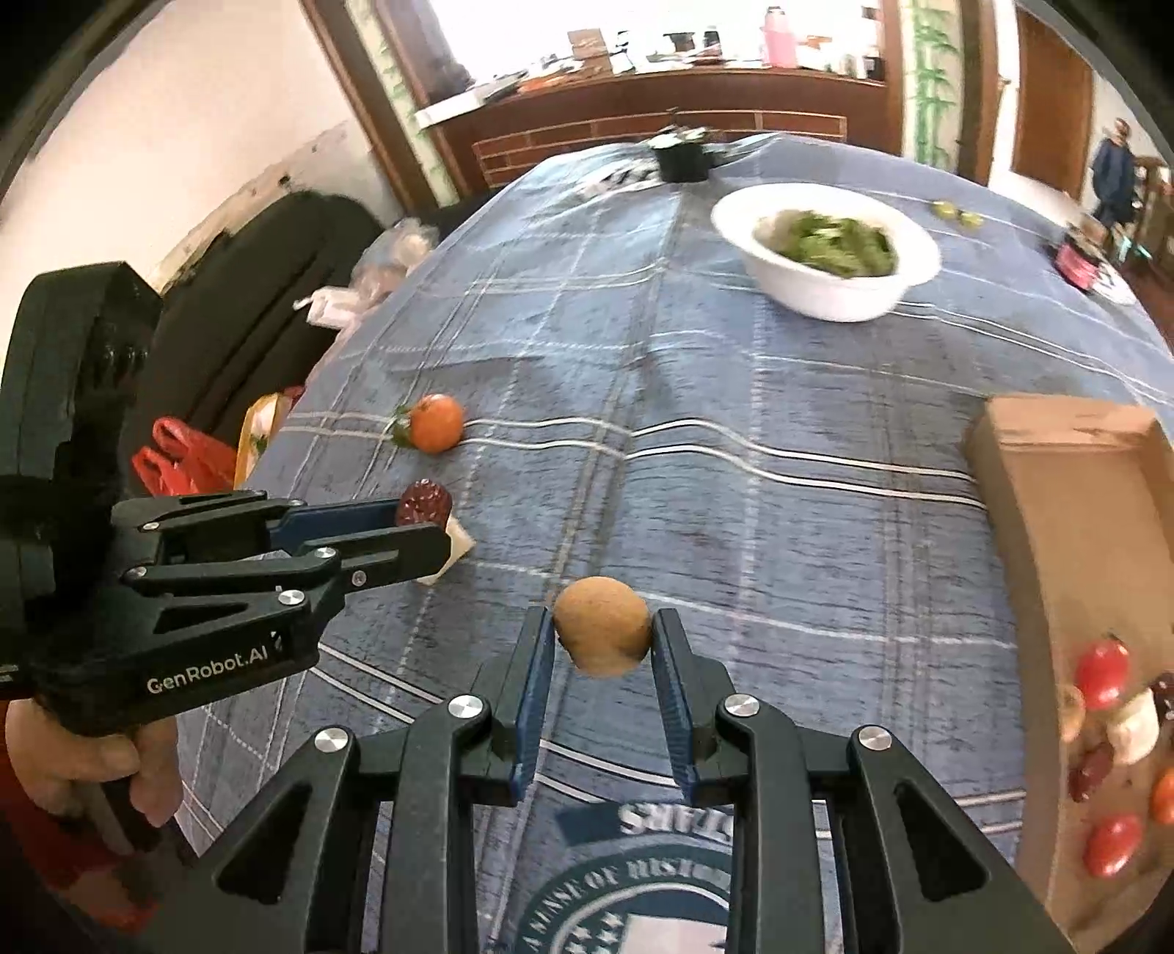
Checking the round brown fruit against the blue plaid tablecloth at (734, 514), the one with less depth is the round brown fruit.
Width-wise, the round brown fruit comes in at 2.5 centimeters.
